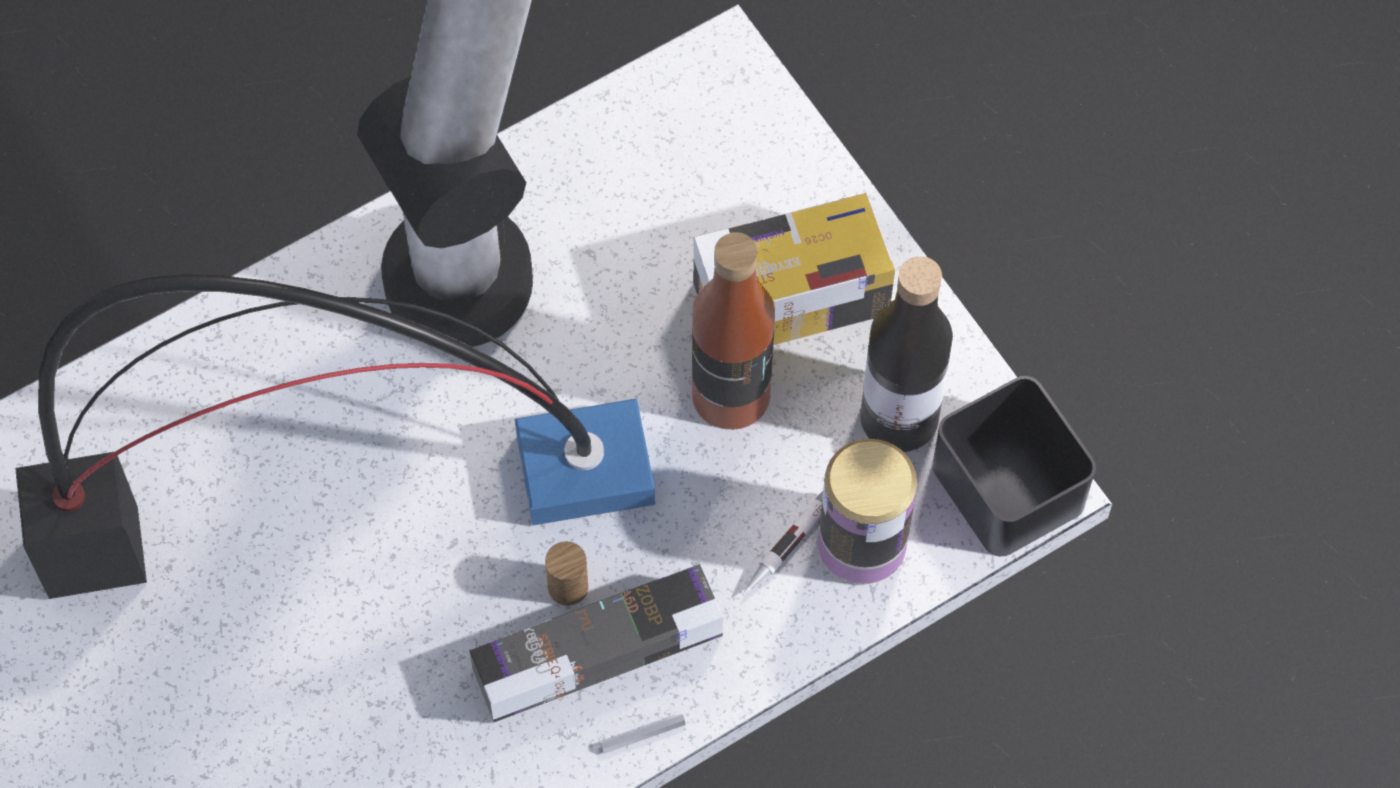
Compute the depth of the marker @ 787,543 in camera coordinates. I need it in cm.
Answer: around 233 cm
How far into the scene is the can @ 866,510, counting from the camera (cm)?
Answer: around 222 cm
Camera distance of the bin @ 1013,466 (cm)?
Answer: around 237 cm
